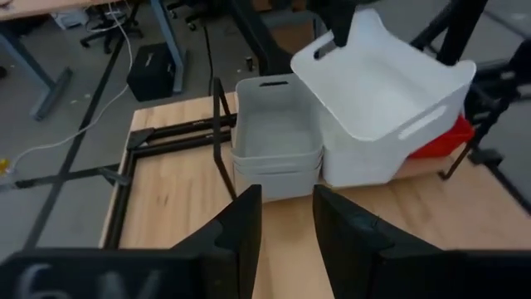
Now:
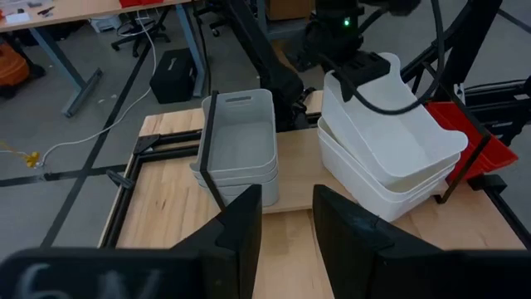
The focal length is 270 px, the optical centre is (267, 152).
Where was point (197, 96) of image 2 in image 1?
[178, 92]
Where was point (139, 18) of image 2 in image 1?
[111, 12]
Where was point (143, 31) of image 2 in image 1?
[117, 25]
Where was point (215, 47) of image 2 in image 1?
[191, 42]
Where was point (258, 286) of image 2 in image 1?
[276, 273]
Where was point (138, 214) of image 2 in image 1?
[139, 212]
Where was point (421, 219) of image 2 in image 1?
[427, 196]
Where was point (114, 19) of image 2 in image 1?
[80, 14]
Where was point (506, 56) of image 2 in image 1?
[475, 43]
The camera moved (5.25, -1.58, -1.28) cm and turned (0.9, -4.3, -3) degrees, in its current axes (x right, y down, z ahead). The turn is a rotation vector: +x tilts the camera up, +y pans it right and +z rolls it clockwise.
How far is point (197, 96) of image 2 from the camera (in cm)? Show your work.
Match in image 1: (178, 92)
Lens distortion: small
Corrected for the turn = (178, 92) rotated by (-0.9, 4.3, 3) degrees = (203, 94)
Parallax in x = 203 − 197 = 6 px, too small to triangulate
Depth by eye ≈ 229.0 cm
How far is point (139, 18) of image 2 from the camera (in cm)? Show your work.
Match in image 1: (111, 12)
Lens distortion: small
Corrected for the turn = (111, 12) rotated by (-0.9, 4.3, 3) degrees = (145, 15)
Parallax in x = 145 − 139 = 6 px, too small to triangulate
Depth by eye ≈ 334.6 cm
